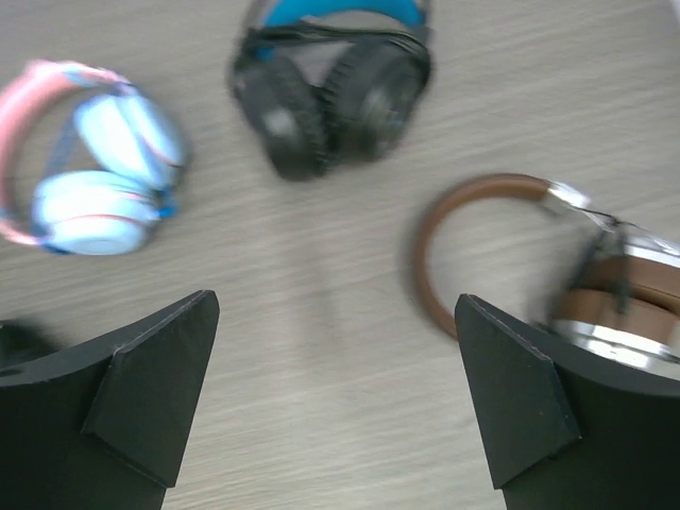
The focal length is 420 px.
Input: Guess how far the spot at pixel (541, 75) is from the lens. Give it in mm. No need to be exact.
Output: 394
Input: Give the 3D distance separating the spot at pixel (662, 33) and the spot at pixel (232, 451). Give it in mm. No need to be exact.
Output: 553
Input: Estimate the camera's range to the spot at pixel (79, 267). Give it in mm. No need to be exact.
Output: 393
Input: Tell me how far into the scene the spot at pixel (168, 424) sits, measured from the camera. Give it in mm. No need to be exact.
Output: 110
Input: How far apart are the spot at pixel (541, 75) and the spot at pixel (32, 327) in real space, point to point? Give it in mm. No need to be exact.
Output: 538
Input: How far into the scene is the spot at pixel (176, 312), counting from the camera? Give it in mm. No need to be exact.
Output: 118
Input: Need depth of the spot at pixel (662, 33) from the camera. Give it in mm. No need to be exact.
Output: 394
Input: Measure how far the spot at pixel (79, 267) and the spot at pixel (168, 424) are from each other. Give it in mm. No need to be exact.
Output: 350
